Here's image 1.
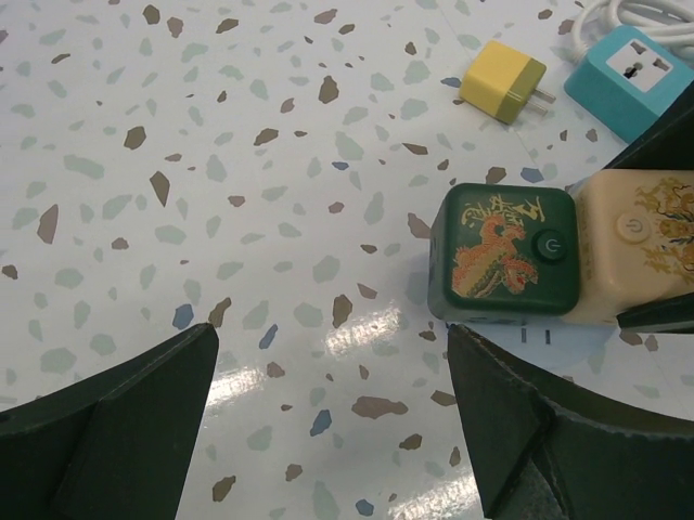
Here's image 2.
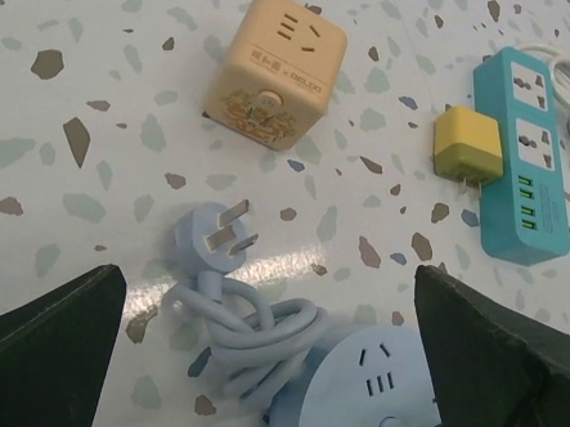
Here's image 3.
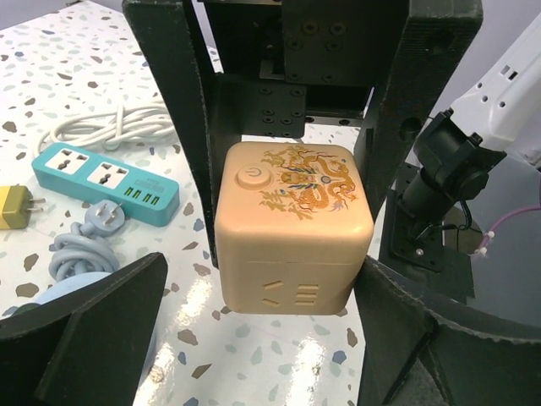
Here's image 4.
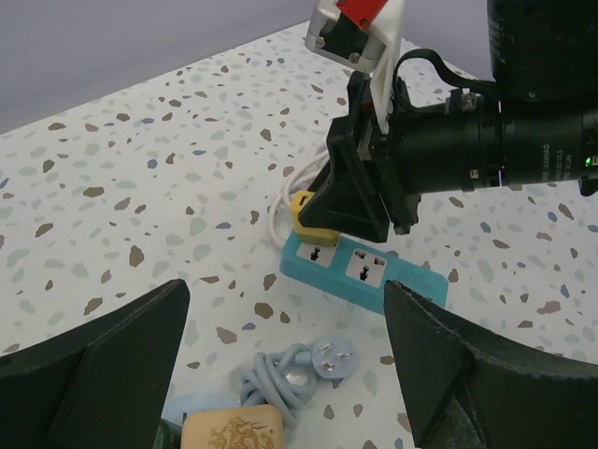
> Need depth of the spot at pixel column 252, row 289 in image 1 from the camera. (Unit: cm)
26.0 centimetres
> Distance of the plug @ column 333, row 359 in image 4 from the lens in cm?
29.5 centimetres
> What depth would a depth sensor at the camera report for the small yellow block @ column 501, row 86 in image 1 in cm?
27.9 centimetres
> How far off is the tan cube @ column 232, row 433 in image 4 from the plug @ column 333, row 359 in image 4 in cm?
11.4 centimetres
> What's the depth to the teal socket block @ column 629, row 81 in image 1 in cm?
27.7 centimetres
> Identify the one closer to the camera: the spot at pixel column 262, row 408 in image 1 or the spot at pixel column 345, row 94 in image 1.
the spot at pixel column 262, row 408 in image 1
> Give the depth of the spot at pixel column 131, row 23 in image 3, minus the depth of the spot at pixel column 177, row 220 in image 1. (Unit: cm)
-16.7 centimetres
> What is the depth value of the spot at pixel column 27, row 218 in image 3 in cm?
34.2 centimetres
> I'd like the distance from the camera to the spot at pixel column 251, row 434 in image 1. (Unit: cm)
23.4 centimetres
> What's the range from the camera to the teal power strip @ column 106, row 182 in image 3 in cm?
36.4 centimetres
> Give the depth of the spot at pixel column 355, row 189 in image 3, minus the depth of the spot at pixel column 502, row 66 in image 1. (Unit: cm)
-15.9 centimetres
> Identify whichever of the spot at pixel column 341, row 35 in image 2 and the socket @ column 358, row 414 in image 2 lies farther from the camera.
the spot at pixel column 341, row 35 in image 2
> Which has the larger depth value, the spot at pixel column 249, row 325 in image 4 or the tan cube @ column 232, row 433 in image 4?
the spot at pixel column 249, row 325 in image 4
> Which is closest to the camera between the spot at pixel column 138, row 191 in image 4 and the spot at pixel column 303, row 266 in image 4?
the spot at pixel column 303, row 266 in image 4
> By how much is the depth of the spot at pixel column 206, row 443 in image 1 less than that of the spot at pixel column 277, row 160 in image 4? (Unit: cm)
22.6 centimetres
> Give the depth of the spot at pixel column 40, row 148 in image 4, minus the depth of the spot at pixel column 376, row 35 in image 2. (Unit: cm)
6.7 centimetres
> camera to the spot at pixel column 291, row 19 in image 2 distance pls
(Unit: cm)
25.7 centimetres
